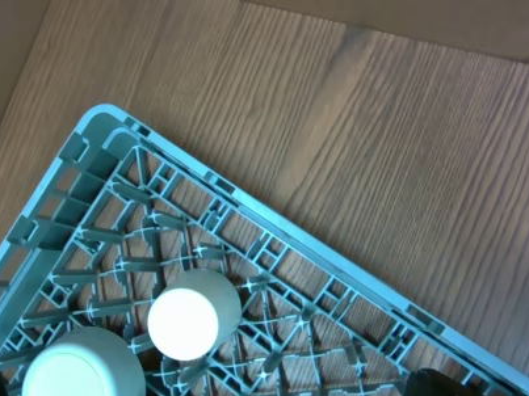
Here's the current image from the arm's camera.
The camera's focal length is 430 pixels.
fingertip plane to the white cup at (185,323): 20.1cm
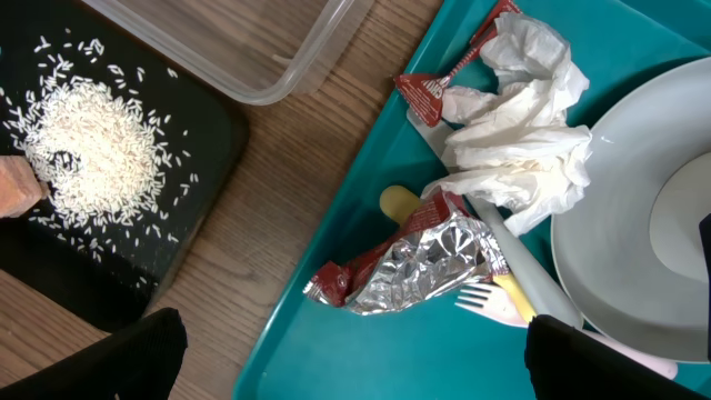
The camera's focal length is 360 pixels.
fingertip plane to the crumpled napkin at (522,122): 11.6cm
